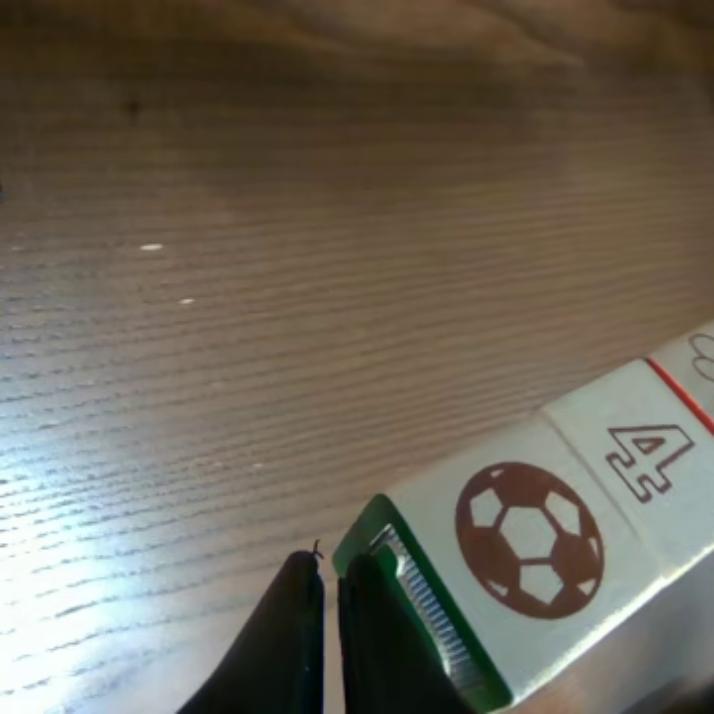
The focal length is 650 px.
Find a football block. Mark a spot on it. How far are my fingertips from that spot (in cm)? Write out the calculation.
Where the fingertips would meet: pixel (328, 585), depth ≈ 9.5 cm
Football block: pixel (556, 522), depth ≈ 9.4 cm
Ahead = object depth − fingertip depth = 9.4 − 9.5 = -0.1 cm
Right of the fingertips ≈ 3.3 cm
Down from the fingertips ≈ -1.0 cm
Straight-line distance = √(ahead² + right² + down²) = √((-0.1)² + 3.3² + (-1.0)²) = 3.4 cm
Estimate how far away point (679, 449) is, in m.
0.110
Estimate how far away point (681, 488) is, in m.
0.104
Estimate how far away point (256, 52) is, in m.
0.173
